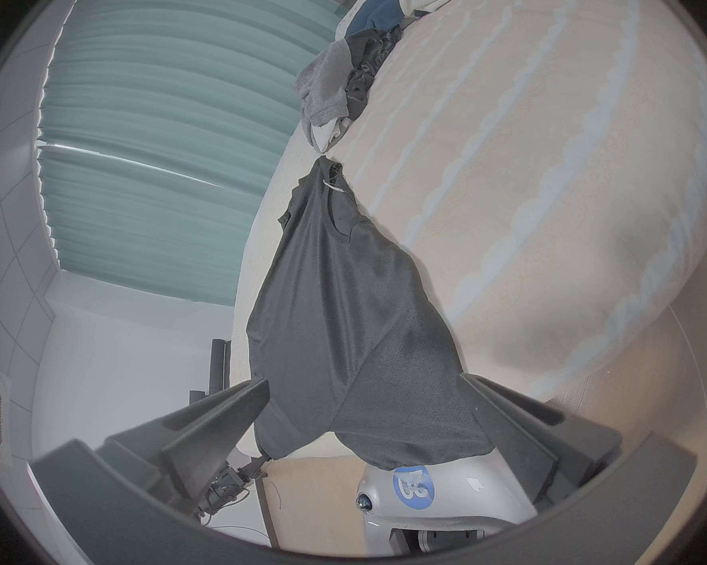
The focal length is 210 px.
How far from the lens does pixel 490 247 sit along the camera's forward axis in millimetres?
115

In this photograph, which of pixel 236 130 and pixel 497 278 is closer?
pixel 497 278

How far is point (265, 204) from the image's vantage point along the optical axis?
1.099 meters

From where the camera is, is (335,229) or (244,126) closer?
(335,229)

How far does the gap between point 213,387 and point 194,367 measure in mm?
332

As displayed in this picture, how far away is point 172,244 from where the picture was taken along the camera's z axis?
5.407 ft

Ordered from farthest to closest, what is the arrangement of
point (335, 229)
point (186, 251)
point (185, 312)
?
point (185, 312) → point (186, 251) → point (335, 229)

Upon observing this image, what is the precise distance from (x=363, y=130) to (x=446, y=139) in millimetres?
196

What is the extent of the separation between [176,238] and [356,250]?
7.475 ft

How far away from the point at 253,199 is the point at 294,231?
5.033ft

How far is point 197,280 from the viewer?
6.814 ft

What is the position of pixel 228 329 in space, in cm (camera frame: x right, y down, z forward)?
(-159.3, 60.8, 236.7)

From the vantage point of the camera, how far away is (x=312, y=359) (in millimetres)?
276

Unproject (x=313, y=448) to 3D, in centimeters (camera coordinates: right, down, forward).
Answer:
(-6.6, 27.4, 28.4)

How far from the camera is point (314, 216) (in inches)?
14.19

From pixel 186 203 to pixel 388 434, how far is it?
7.031 ft

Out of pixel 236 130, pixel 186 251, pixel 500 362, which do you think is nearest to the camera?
pixel 500 362

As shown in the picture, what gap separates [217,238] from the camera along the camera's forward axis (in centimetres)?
181.5

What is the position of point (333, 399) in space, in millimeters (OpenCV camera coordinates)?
(-24, 135, 221)

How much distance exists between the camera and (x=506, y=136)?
10.9cm

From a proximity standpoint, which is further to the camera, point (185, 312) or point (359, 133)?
point (185, 312)

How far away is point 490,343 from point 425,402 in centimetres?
6.0

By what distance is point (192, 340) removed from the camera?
2.014 m
